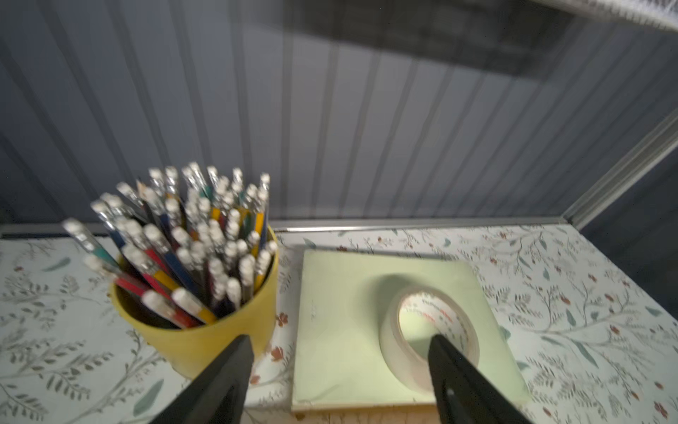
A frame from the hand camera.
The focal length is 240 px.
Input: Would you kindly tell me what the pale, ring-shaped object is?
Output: A roll of tape
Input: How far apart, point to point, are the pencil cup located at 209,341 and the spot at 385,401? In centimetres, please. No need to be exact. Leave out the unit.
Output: 19
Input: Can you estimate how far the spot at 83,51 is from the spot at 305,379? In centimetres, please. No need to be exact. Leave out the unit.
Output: 40
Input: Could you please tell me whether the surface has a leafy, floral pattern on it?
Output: Yes, the surface is decorated with a pattern of leaves and small flowers.
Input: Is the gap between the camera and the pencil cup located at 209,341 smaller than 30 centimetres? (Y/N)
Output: Y
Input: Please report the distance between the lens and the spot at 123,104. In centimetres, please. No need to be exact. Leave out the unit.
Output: 29
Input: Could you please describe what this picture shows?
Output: A gripper's dark fingers reach toward a surface with a leafy print, where a yellow container full of eraser-topped pencils stands beside a roll of tape on a flat pale green object, with a grey ribbed panel behind them.
